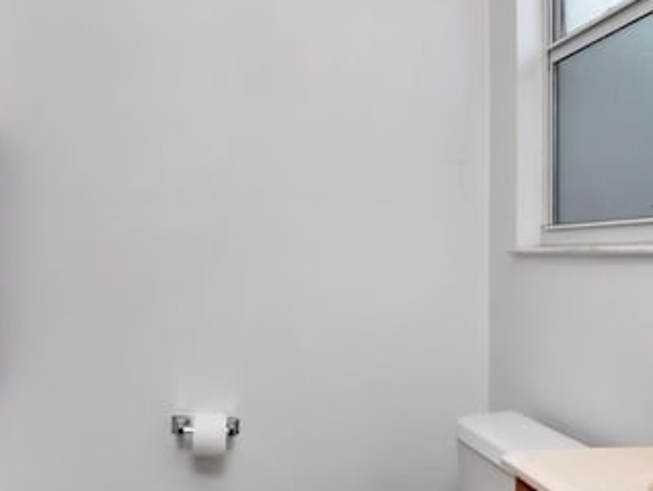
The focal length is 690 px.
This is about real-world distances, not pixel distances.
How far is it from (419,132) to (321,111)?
31 cm

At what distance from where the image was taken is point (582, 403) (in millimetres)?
1671

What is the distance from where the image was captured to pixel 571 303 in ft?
5.64

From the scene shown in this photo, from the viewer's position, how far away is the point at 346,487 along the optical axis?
2.08 metres

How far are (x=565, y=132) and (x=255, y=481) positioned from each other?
51.2 inches

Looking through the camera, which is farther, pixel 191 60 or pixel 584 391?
pixel 191 60

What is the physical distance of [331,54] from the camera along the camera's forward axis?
2.09 meters

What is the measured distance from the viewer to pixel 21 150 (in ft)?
6.18

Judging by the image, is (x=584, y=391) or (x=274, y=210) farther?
(x=274, y=210)

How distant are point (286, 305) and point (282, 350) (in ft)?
0.44

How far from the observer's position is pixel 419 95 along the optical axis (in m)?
2.15

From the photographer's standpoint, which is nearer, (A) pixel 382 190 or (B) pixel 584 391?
(B) pixel 584 391

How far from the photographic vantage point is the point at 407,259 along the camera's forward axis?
6.99 ft

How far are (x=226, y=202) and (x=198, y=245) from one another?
15 cm

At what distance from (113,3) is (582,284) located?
146cm

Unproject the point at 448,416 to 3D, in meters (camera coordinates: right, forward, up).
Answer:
(0.35, 2.15, -0.51)

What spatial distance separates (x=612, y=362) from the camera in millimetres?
1566

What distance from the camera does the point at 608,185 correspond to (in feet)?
5.69

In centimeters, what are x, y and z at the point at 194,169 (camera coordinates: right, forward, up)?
(-40, 199, 23)

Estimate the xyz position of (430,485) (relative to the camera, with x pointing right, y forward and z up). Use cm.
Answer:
(30, 213, -72)

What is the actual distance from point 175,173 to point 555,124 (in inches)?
41.5
